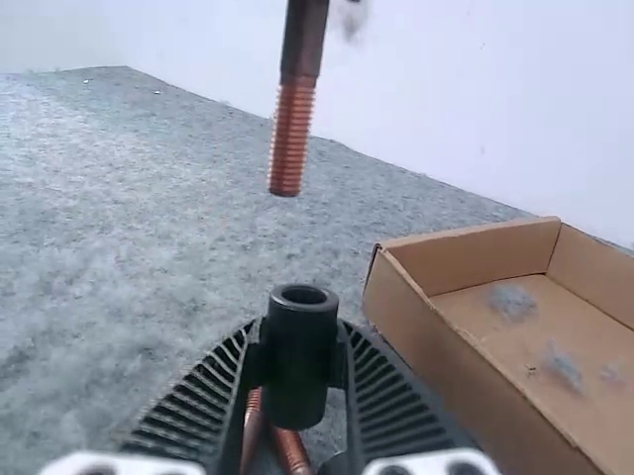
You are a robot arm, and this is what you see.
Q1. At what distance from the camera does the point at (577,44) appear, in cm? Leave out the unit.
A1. 33.7

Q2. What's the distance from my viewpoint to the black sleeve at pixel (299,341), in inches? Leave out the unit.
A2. 4.4

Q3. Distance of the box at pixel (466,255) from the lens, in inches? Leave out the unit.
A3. 9.9

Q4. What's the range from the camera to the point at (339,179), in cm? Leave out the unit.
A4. 39.5

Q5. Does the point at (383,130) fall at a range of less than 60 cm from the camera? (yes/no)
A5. Yes

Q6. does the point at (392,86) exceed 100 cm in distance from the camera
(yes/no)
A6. No

